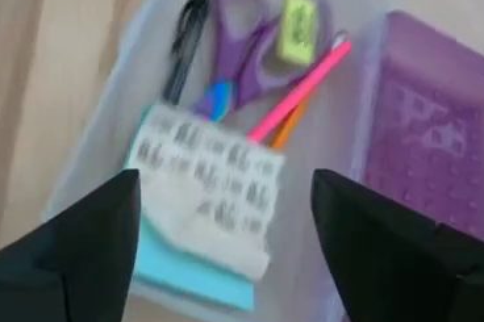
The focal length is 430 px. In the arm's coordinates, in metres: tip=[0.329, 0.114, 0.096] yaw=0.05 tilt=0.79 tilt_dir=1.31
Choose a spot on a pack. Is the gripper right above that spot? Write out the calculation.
Pack: at (203, 183)
Going straight down, the gripper lands at: (153, 223)
Error right in the picture ≈ 0.024 m
Error up in the picture ≈ 0.019 m
Picture right, in the arm's axes = (cos(yaw), sin(yaw)) = (cos(0.05), sin(0.05)) = (0.999, 0.050)
Picture up, in the arm's axes = (-sin(yaw), cos(yaw)) = (-0.050, 0.999)
Move = error right * picture right + error up * picture up = 0.024 * (0.999, 0.050) + 0.019 * (-0.050, 0.999) = (0.023, 0.020) m
New position = tip + move = (0.329, 0.114) + (0.023, 0.020) = (0.352, 0.134) m
Length of the move = sqrt(0.023^2 + 0.020^2) = 0.030 m
Lined up (within 0.02 m)? 0.030 >= 0.02, so no
